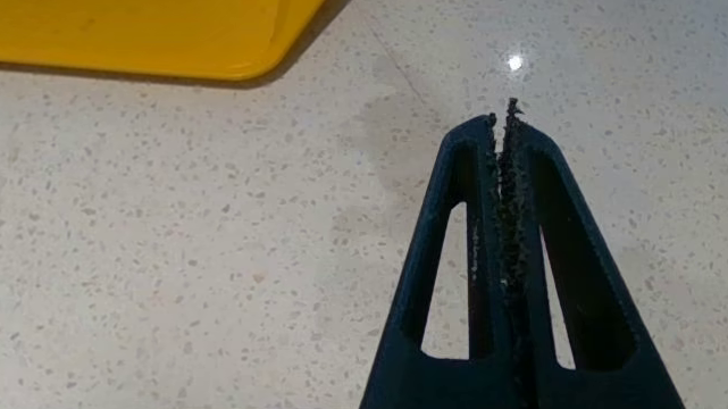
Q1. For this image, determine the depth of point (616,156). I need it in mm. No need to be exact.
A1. approximately 365mm

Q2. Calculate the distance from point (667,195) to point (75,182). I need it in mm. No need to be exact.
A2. approximately 291mm

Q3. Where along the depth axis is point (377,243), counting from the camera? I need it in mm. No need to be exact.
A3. approximately 346mm

